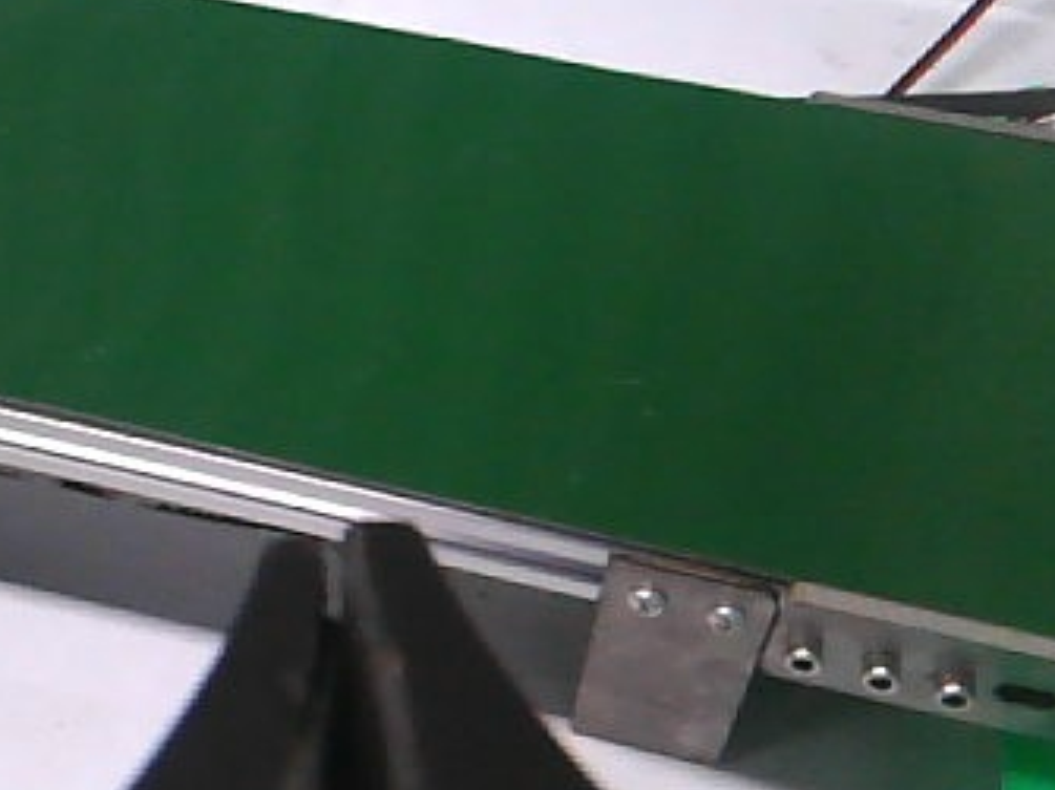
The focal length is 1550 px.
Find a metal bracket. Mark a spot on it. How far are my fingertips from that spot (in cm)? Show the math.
Where the fingertips would meet: pixel (366, 653), depth ≈ 11.7 cm
Metal bracket: pixel (684, 627), depth ≈ 31.4 cm
Ahead = object depth − fingertip depth = 31.4 − 11.7 = 19.7 cm
Right of the fingertips ≈ 6.9 cm
Down from the fingertips ≈ 4.9 cm
Straight-line distance = √(ahead² + right² + down²) = √(19.7² + 6.9² + 4.9²) = 21.4 cm
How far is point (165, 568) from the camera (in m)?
0.359
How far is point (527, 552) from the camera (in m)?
0.314
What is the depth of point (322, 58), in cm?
41.2
